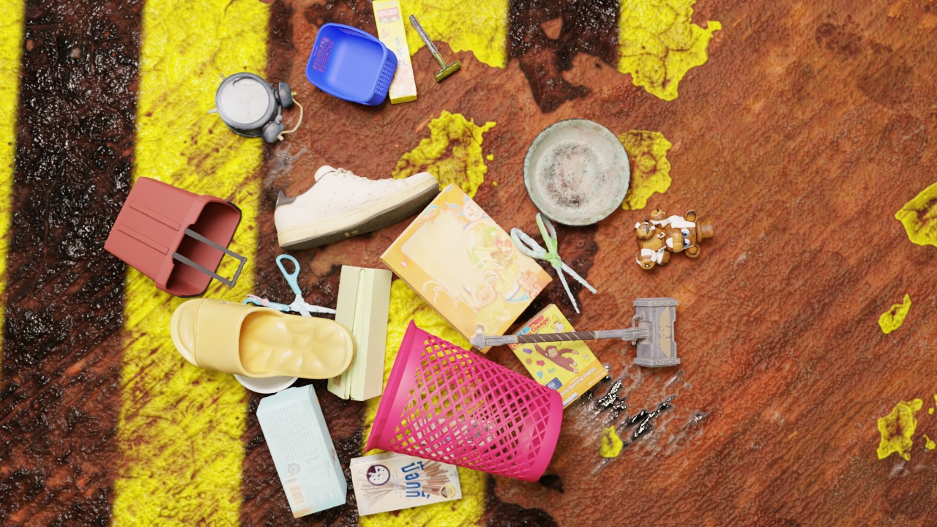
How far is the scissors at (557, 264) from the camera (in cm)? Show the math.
Edges: (521, 230), (576, 312)
Actual size parallel to the image plane ≈ 14.0 cm
Size in pixels = sqrt((576 - 521)^2 + (312 - 230)^2) = 99 px
Focal length ≈ 670 px
Depth = focal length * actual size / size in pixels = 670 * 14.0 / 99 = 94.7 cm
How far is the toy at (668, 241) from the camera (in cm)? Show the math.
Edges: (635, 235), (713, 235)
Actual size parallel to the image plane ≈ 11.4 cm
Size in pixels = 713 - 635 = 78 px
Depth = focal length * actual size / size in pixels = 670 * 11.4 / 78 = 97.9 cm
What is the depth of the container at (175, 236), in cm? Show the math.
Edges: (119, 213), (243, 266)
Actual size parallel to the image plane ≈ 18.5 cm
Size in pixels = sqrt((243 - 119)^2 + (266 - 213)^2) = 135 px
Depth = focal length * actual size / size in pixels = 670 * 18.5 / 135 = 91.8 cm
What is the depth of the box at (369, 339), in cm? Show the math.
Edges: (367, 268), (353, 400)
Actual size parallel to the image plane ≈ 18.9 cm
Size in pixels = sqrt((367 - 353)^2 + (400 - 268)^2) = 133 px
Depth = focal length * actual size / size in pixels = 670 * 18.9 / 133 = 95.2 cm
